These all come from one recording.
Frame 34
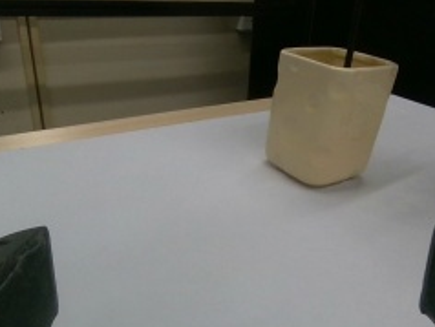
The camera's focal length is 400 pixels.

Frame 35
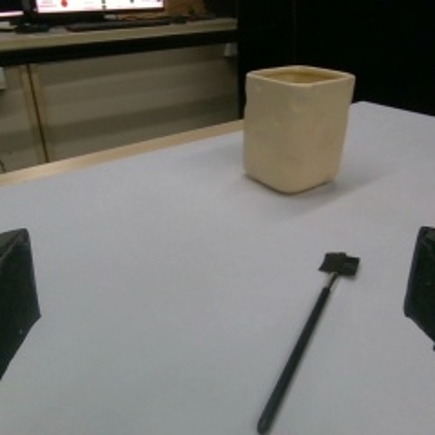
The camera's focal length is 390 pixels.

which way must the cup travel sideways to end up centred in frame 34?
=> left
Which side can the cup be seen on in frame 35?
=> right
